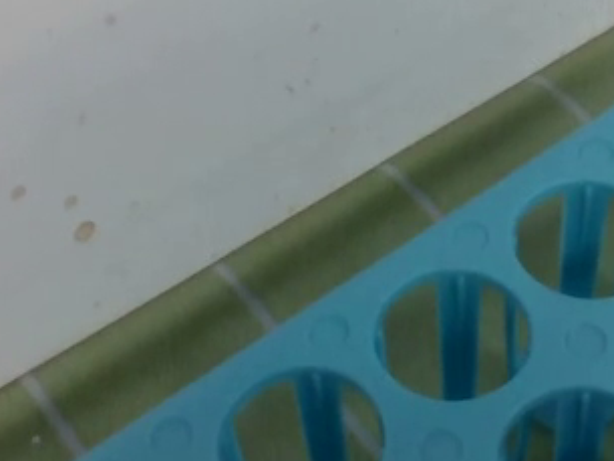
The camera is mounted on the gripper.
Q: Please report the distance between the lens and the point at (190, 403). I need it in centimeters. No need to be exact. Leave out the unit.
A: 21
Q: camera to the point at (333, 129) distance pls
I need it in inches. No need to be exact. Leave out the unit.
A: 12
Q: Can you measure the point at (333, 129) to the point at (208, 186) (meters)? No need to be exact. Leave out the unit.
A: 0.04
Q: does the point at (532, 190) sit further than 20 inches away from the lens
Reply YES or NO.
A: NO
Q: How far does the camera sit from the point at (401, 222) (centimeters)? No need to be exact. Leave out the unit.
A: 32
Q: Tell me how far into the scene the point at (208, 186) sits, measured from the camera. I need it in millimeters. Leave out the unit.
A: 303
